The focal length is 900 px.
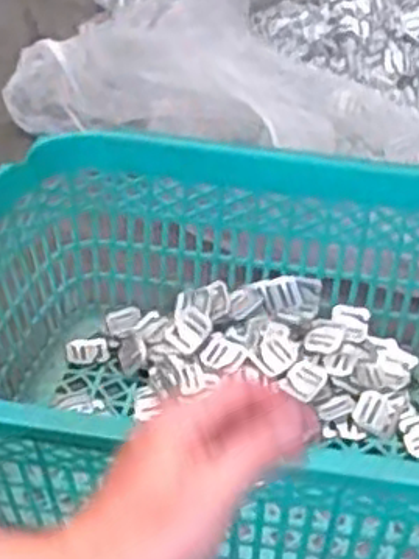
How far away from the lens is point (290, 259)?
0.762 metres

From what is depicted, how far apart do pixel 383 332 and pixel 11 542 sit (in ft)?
1.644

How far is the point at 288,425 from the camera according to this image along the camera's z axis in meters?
0.367

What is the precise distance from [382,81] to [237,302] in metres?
0.362

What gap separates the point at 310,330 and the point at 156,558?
444 mm

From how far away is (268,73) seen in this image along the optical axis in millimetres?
964

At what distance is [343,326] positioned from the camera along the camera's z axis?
29.60 inches

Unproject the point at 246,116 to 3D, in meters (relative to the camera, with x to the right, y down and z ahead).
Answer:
(0.037, -0.156, 0.910)

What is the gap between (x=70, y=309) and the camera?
30.90 inches

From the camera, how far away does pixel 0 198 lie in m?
0.695

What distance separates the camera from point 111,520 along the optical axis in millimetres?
328

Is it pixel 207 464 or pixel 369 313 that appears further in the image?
pixel 369 313

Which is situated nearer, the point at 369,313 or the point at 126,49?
the point at 369,313

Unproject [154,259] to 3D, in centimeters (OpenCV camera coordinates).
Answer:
(-4.6, -1.6, 78.1)

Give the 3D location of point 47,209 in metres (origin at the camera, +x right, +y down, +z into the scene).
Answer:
(-0.131, -0.055, 0.746)

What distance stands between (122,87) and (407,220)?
1.275 ft

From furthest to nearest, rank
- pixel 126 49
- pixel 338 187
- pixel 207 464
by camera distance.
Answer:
pixel 126 49 > pixel 338 187 > pixel 207 464

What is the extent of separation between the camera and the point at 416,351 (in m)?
0.771

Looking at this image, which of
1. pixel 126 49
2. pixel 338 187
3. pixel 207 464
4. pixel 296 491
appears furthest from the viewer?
pixel 126 49

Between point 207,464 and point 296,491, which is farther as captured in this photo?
point 296,491

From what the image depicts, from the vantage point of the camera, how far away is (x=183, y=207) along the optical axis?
75.7 cm

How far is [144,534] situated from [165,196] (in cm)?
46.1

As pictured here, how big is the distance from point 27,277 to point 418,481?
382mm
